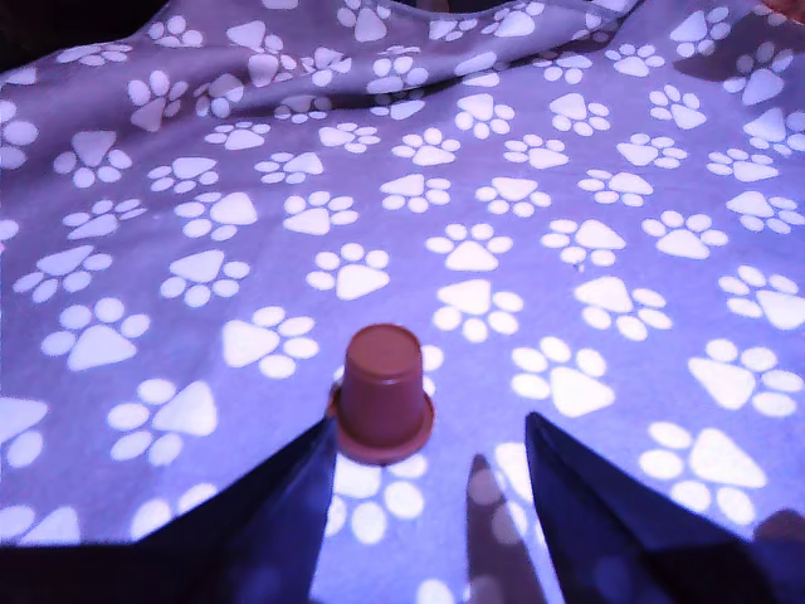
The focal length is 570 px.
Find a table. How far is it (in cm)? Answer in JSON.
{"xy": [591, 189], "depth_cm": 26.1}
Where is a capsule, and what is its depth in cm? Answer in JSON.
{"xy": [380, 391], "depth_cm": 14.2}
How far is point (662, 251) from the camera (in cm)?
22.8
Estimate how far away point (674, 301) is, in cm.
20.7
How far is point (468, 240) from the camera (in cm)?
23.3
